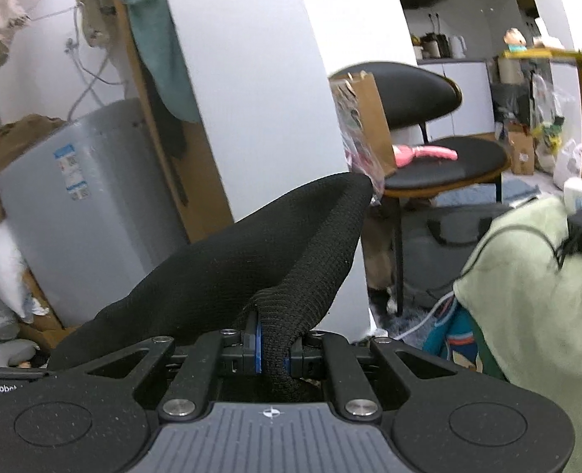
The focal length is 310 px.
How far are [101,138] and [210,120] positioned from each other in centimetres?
38.2

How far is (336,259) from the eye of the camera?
0.125m

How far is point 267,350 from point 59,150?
31.55 inches

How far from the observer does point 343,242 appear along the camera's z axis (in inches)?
5.07

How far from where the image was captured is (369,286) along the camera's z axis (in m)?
0.968

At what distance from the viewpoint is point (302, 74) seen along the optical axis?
0.500 meters

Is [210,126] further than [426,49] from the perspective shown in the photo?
No

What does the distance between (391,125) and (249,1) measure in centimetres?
73.5

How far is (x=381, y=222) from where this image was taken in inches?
38.35

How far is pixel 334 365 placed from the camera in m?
0.075

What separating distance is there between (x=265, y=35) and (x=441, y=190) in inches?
20.69

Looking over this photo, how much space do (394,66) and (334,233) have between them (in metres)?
1.090

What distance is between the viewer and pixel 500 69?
2057 mm

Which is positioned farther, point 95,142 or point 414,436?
point 95,142

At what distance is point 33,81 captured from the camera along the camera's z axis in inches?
34.81

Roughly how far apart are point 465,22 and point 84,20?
3.209 m

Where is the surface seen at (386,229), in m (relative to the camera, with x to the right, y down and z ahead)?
(0.298, -0.022, 0.944)

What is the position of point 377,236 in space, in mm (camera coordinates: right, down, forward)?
(270, -2, 952)

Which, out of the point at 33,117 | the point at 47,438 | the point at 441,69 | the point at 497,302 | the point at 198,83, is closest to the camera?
the point at 47,438

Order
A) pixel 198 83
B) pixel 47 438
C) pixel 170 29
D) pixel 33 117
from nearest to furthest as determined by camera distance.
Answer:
pixel 47 438
pixel 198 83
pixel 170 29
pixel 33 117

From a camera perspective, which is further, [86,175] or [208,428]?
[86,175]

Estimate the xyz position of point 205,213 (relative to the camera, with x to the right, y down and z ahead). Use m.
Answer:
(-0.259, -0.072, 0.920)

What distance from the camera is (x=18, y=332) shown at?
76.7cm
